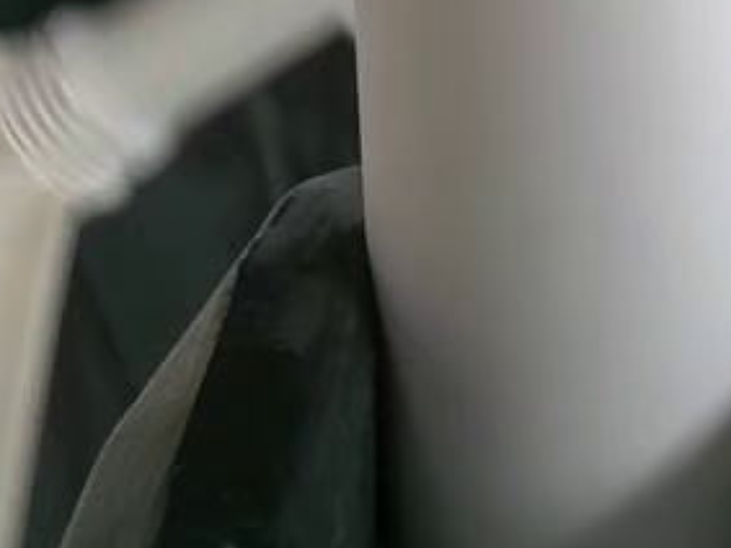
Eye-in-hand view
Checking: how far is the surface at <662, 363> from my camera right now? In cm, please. 6.5
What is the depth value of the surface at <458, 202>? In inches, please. 2.6
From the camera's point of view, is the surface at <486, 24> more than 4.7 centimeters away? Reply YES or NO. YES
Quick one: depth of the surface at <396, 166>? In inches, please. 2.7
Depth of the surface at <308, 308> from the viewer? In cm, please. 6.8
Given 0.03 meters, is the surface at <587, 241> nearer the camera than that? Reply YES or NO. NO
